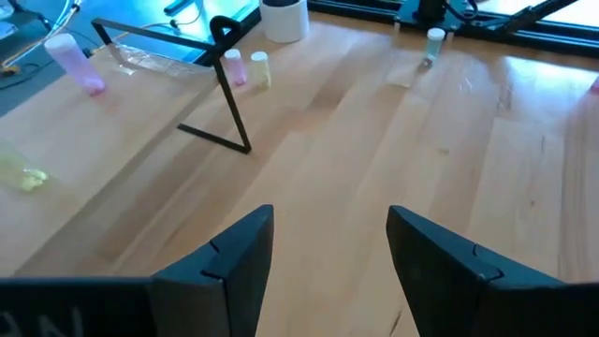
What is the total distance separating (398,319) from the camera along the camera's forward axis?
31.4 cm

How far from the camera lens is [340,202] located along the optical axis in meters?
0.40

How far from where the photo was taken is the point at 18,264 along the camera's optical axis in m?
0.23

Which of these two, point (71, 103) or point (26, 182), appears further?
point (71, 103)

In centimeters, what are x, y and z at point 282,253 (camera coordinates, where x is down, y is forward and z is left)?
(10.0, 36.9, 2.4)

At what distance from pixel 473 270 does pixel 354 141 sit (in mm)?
412

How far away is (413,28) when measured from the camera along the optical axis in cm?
61.4

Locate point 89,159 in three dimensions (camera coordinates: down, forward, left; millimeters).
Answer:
(-11, 289, 205)

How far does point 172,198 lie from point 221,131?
13.8 centimetres

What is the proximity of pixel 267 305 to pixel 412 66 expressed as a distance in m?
0.47

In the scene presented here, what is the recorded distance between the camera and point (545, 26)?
0.55m

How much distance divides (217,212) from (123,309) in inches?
15.34

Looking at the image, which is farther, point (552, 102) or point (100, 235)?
point (552, 102)

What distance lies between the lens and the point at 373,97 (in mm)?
519

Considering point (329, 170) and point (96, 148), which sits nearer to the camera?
point (96, 148)

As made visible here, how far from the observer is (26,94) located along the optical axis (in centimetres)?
218.2

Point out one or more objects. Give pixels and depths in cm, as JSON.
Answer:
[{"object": "shelf", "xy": [235, 114], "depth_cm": 40.3}]

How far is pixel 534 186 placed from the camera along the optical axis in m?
0.39
